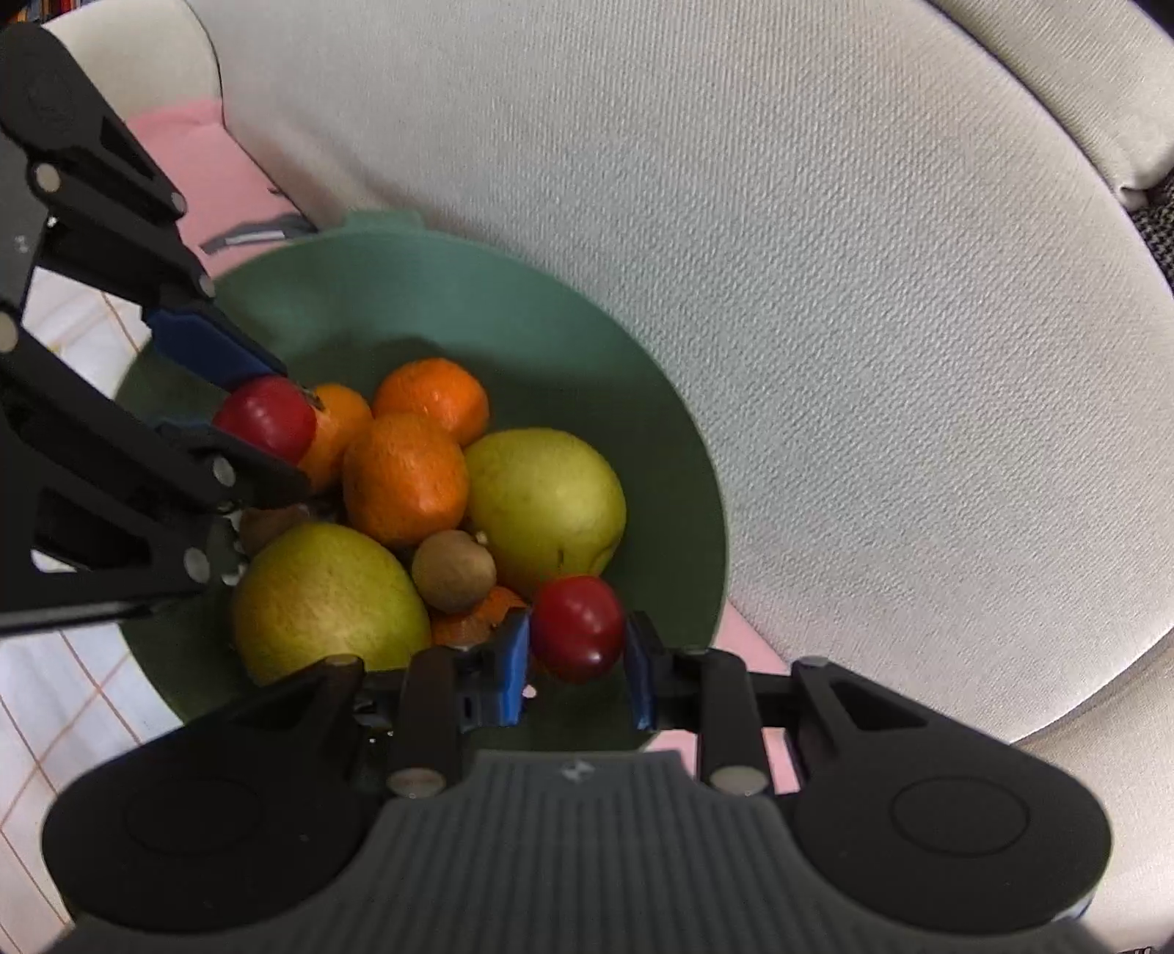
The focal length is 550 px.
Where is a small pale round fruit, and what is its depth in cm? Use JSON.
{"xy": [454, 574], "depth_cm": 15.7}
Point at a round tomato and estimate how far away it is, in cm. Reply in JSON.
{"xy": [577, 617], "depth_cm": 14.2}
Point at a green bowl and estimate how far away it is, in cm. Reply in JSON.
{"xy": [352, 303], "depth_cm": 19.3}
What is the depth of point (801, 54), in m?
0.153
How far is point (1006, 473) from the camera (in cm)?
18.6
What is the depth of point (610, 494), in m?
0.194
